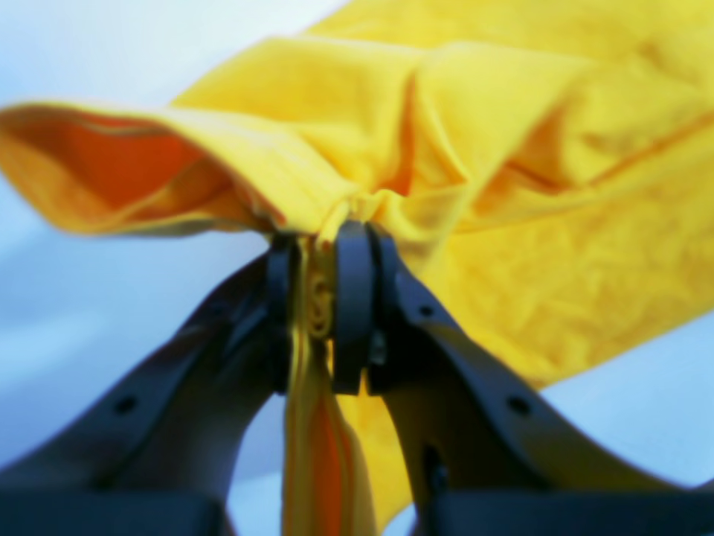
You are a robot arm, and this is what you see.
### What's the camera's distance to the spot at (29,36)?
A) 17.5cm B) 9.0cm
A)

### How far from the camera would you say the spot at (512,279) is?
A) 7.7cm B) 1.6cm C) 16.7cm D) 3.5cm
C)

### what depth is the spot at (578,196) at
A) 9.3cm B) 16.3cm C) 5.4cm D) 3.1cm
B)

### In this image, is the spot at (654,71) over 30cm away from the camera?
A) No B) Yes
A)

### What depth would a depth sensor at the camera report for the spot at (692,152)?
A) 9.7cm B) 16.2cm
B)

### Judging from the image, how far is the spot at (654,71) from the spot at (683,288)?
A) 8.4cm B) 2.1cm C) 4.2cm D) 1.0cm
A)

### What's the range from the camera to the spot at (683,288)?
A) 16.8cm B) 9.1cm C) 5.0cm D) 31.0cm
A)

### camera to the spot at (506,313) distance pls
A) 16.7cm B) 29.9cm
A)

